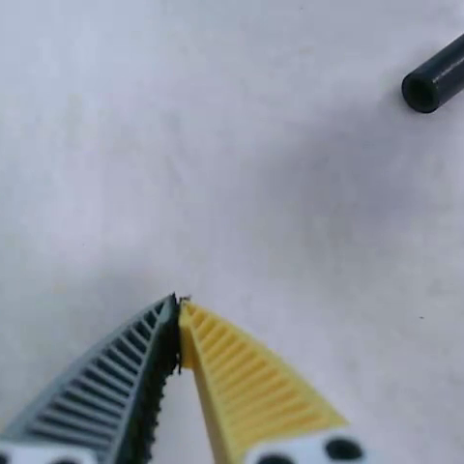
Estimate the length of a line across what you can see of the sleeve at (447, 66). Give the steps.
Physical size ~ 1.7 cm
Opposite edges: (437, 53), (463, 88)
Size in the image = sqrt((463 - 437)**2 + (88 - 53)**2) = 44 px
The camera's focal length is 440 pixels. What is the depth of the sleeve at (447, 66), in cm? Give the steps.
Depth = focal length * physical size / size in the image = 440 * 1.7 / 44 = 17.0 cm
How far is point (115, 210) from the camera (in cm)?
17.0
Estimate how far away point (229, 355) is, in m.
0.11
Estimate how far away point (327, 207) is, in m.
0.17
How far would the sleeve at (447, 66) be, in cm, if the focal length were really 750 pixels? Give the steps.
Depth = focal length * physical size / size in the image = 750 * 1.7 / 44 = 29.0 cm
